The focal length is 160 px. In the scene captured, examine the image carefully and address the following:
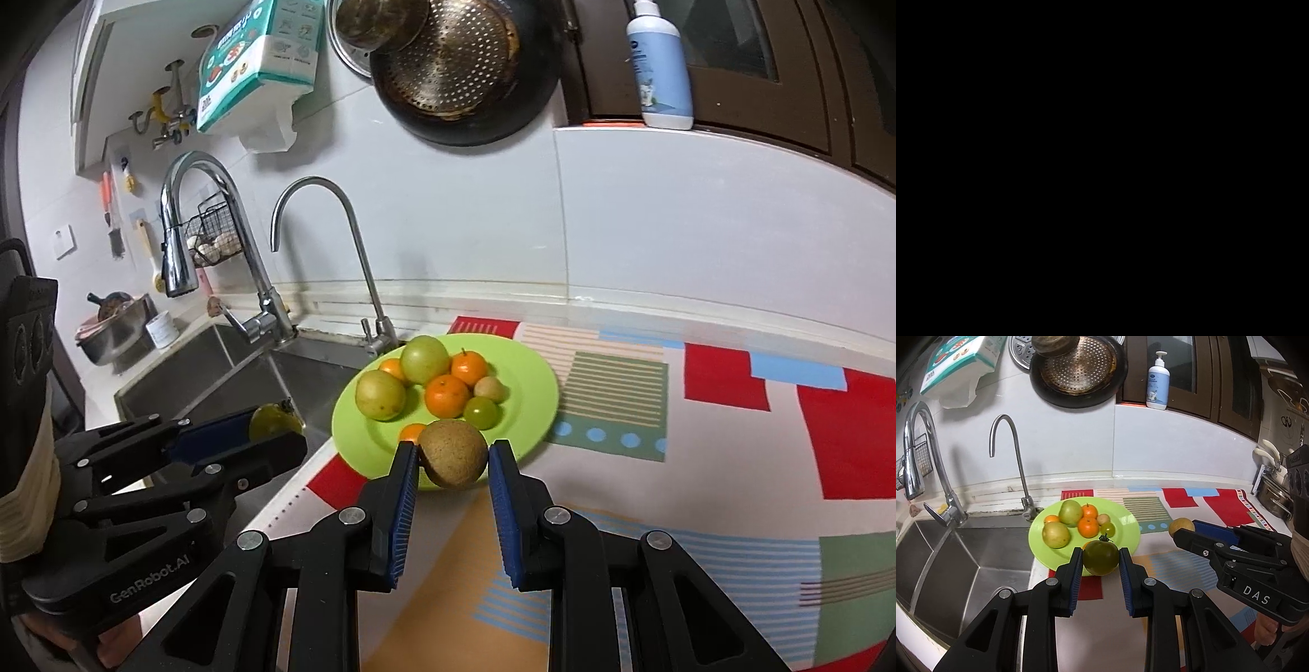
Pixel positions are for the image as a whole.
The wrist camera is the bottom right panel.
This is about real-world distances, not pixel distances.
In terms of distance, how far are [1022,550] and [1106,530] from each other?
0.851 feet

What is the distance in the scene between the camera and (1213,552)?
0.316ft

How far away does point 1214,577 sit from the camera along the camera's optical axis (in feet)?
0.72

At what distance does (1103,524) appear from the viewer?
0.30 m

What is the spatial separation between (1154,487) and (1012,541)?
0.43 m

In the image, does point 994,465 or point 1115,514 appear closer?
point 1115,514

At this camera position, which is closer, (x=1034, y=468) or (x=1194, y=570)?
(x=1194, y=570)

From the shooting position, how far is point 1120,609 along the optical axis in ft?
0.63

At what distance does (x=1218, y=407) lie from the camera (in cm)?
36.6

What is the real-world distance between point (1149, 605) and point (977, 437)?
1.699 ft

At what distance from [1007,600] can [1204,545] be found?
5.56 inches

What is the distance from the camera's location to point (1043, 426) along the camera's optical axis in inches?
13.30

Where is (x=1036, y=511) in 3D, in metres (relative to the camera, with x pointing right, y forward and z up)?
(-0.164, 0.378, 0.001)

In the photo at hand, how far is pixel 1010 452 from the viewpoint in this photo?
14.30 inches

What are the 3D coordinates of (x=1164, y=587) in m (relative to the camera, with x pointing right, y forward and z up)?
(0.033, 0.071, -0.039)

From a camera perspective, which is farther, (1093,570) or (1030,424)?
(1030,424)

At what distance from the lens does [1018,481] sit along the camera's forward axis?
41.3 centimetres
